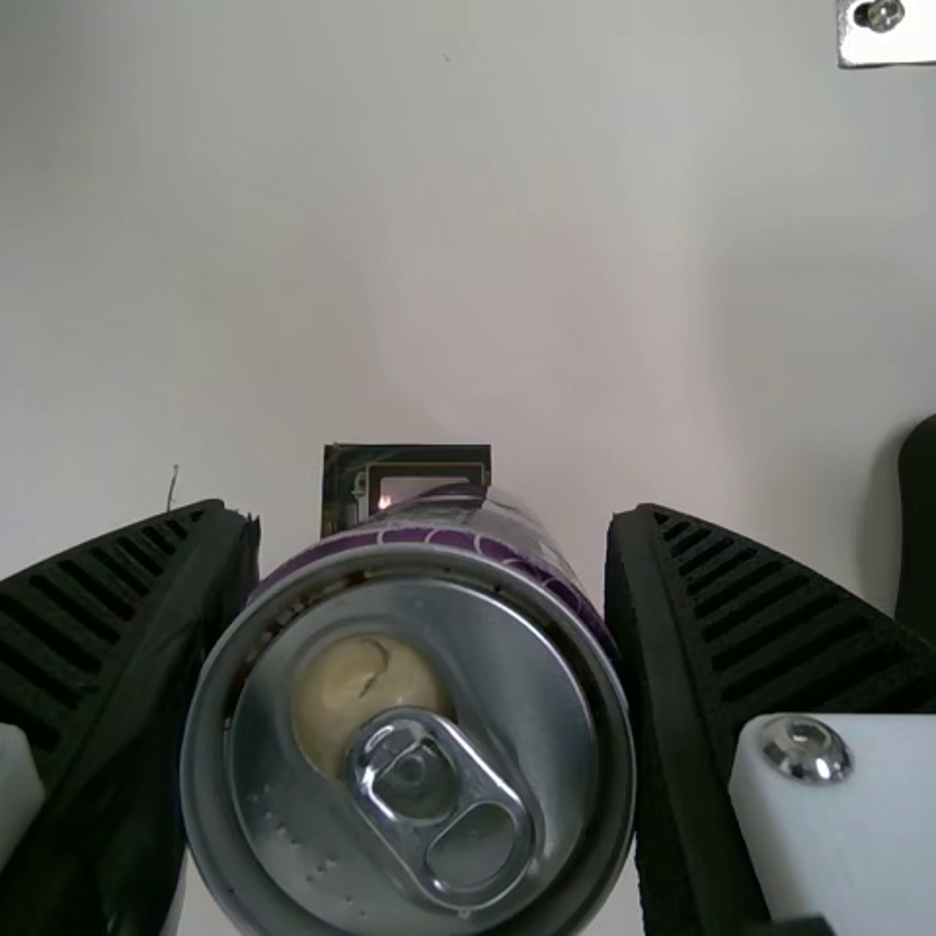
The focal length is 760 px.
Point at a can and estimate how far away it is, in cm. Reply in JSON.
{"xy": [410, 740], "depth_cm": 9.1}
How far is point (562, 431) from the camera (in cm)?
26.5
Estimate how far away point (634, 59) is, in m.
0.266
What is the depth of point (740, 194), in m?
0.263
